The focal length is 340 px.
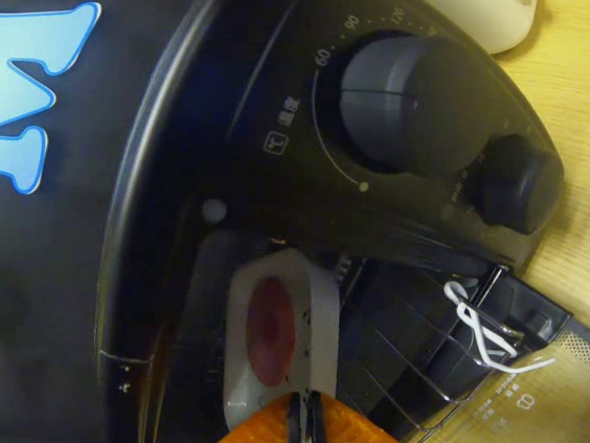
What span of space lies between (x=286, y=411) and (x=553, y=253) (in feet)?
0.555

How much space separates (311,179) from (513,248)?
12.3cm

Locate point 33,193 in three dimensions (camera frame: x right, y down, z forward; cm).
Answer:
(-39.2, -6.4, 39.2)

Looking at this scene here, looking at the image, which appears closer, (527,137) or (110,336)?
(110,336)

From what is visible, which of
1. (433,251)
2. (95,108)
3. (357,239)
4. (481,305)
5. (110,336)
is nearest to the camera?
(110,336)

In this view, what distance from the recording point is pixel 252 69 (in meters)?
0.059

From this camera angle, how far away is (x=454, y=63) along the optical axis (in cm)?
6.4

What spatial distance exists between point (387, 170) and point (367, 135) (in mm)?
16

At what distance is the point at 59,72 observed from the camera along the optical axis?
36.0cm

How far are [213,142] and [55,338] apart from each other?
603 millimetres

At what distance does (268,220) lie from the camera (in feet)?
0.242

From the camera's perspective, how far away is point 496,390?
144mm

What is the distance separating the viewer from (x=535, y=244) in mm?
155

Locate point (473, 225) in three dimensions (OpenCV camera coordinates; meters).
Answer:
(0.065, 0.000, 0.112)

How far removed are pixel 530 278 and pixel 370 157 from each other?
0.499ft

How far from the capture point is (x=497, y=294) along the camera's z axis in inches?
5.62

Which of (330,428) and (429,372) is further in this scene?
(429,372)

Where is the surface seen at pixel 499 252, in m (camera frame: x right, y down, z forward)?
(0.093, 0.014, 0.133)

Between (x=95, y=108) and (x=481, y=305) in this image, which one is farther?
(x=95, y=108)

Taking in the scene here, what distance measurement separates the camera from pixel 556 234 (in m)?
0.151

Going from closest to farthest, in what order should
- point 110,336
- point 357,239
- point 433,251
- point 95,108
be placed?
point 110,336
point 357,239
point 433,251
point 95,108

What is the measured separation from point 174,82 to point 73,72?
1.657 ft

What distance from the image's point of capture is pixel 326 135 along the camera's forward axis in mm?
71
